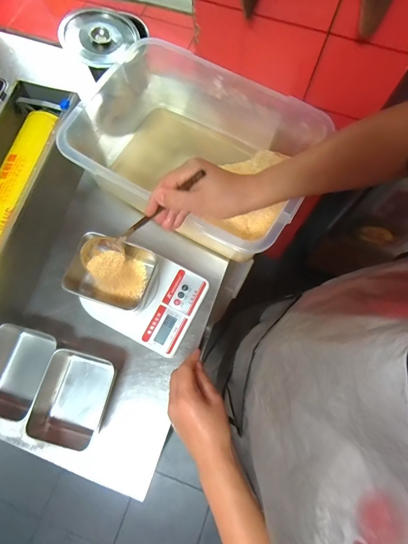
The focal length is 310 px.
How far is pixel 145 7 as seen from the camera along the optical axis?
80.7 centimetres

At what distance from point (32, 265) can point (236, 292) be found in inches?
21.94

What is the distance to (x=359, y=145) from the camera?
35.1 centimetres

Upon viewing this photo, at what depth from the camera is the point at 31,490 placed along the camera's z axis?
1273mm

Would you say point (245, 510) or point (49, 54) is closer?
point (245, 510)

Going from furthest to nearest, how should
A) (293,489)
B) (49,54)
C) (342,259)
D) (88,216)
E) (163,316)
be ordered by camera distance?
(342,259) → (49,54) → (88,216) → (163,316) → (293,489)

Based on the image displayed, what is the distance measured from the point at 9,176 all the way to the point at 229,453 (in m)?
0.56

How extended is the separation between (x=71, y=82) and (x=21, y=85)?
189 millimetres

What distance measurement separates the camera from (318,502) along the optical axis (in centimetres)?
21.2

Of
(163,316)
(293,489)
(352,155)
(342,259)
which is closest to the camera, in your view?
(293,489)

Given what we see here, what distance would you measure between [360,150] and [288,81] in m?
0.39

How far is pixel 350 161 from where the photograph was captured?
0.36m

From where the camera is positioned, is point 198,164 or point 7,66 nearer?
point 198,164

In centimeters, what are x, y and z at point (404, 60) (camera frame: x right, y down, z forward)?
(34.4, -36.3, 53.4)

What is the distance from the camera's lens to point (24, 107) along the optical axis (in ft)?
1.96

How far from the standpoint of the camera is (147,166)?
2.214 feet

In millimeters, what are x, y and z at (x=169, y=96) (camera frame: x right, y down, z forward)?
(-79, -398, 706)

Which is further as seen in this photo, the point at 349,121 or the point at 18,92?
the point at 349,121

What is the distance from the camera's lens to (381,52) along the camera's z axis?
0.54 meters

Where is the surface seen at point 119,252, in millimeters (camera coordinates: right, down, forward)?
(-137, -31, 505)

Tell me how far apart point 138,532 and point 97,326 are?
3.800 ft

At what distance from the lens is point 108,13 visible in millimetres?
662

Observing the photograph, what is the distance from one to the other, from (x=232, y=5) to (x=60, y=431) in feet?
2.58
